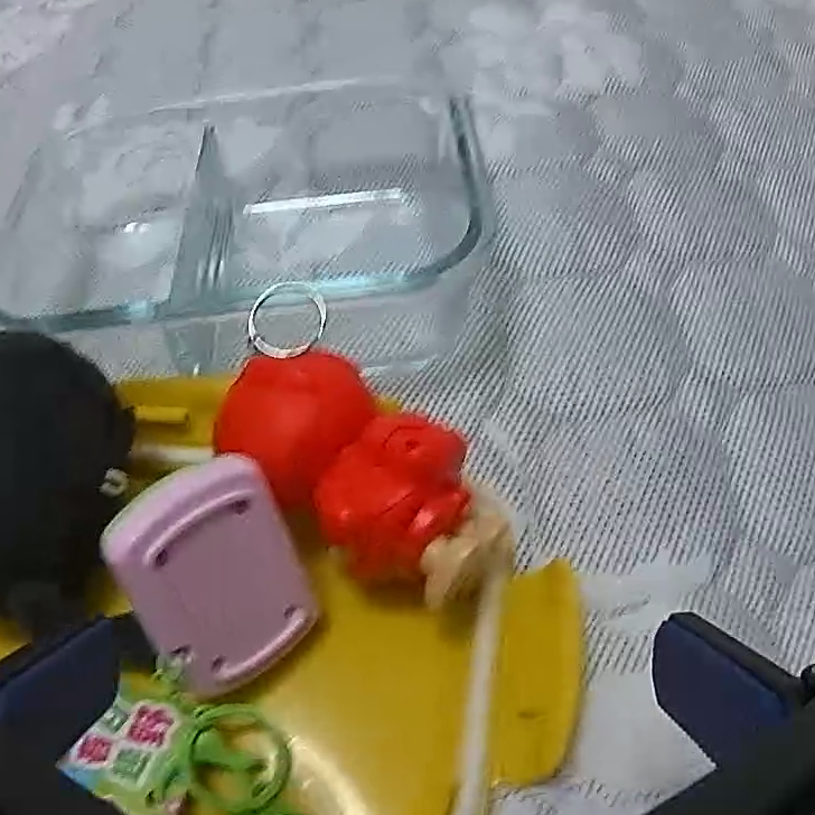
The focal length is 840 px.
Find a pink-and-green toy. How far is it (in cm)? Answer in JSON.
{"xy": [215, 564], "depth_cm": 20.8}
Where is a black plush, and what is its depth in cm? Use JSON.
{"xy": [1, 477], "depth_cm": 21.9}
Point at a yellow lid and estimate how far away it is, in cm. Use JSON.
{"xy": [417, 733], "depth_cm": 22.0}
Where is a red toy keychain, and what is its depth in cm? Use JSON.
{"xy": [348, 441], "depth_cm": 23.3}
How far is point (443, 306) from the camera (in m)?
0.324
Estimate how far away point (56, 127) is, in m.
0.444
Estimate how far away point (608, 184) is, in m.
0.366
